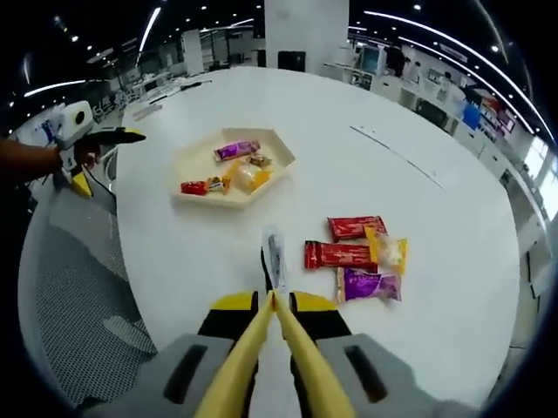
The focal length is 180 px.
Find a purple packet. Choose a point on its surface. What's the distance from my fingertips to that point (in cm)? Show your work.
Where the fingertips would meet: pixel (291, 285), depth ≈ 12.8 cm
Purple packet: pixel (236, 151), depth ≈ 31.8 cm
Ahead = object depth - fingertip depth = 31.8 - 12.8 = 19.0 cm
Right of the fingertips ≈ -8.3 cm
Down from the fingertips ≈ -16.5 cm
Total distance = √(ahead² + right² + down²) = √(19.0² + (-8.3)² + (-16.5)²) = 26.5 cm
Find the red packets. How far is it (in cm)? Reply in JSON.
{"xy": [342, 254], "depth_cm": 19.8}
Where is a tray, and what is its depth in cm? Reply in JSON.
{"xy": [197, 169], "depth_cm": 31.1}
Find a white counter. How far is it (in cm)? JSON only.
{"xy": [418, 209], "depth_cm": 25.5}
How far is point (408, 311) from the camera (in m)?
0.156
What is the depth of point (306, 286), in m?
0.190
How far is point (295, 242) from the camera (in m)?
0.225
